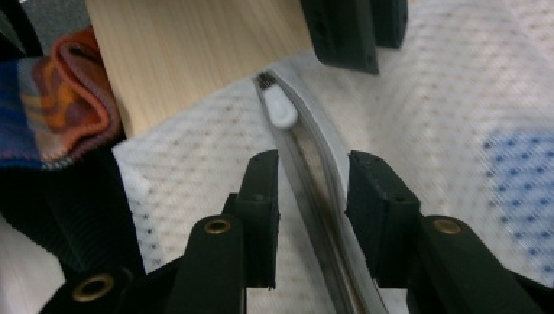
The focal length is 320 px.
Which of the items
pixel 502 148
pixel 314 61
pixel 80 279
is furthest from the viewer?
pixel 314 61

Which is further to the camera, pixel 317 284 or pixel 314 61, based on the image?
pixel 314 61

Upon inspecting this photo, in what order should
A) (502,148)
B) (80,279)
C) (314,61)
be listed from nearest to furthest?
(80,279) → (502,148) → (314,61)

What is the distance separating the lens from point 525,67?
0.13 metres

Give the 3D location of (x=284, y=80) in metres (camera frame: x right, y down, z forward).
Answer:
(0.003, -0.034, 0.142)

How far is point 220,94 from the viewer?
0.15 metres

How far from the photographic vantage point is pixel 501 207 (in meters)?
0.11

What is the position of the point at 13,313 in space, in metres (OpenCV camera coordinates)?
(-0.121, 0.072, 0.149)

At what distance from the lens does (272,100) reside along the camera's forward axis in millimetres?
137

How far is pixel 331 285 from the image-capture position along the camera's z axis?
0.12 metres

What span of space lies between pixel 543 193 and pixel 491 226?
0.068ft

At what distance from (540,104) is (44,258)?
233 millimetres

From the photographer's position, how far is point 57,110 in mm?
175

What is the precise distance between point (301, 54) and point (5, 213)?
0.545 feet

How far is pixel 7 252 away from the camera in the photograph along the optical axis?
0.518 feet

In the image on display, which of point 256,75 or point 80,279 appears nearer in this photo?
point 80,279

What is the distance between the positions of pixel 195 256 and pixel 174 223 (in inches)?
2.96

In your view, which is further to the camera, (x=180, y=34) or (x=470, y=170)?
(x=180, y=34)

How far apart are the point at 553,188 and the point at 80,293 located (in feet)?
0.47

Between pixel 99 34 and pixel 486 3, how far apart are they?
190 millimetres

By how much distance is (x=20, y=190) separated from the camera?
159 millimetres

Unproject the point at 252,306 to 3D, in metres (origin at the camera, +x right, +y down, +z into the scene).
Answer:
(-0.009, 0.056, 0.118)

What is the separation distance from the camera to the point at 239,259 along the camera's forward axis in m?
0.06
